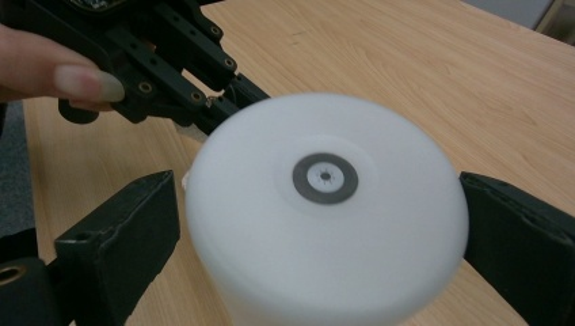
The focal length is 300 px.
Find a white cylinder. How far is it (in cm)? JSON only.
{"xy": [326, 207], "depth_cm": 7.4}
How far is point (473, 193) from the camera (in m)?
0.080
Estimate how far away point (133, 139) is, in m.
0.265
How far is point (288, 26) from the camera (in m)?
0.397
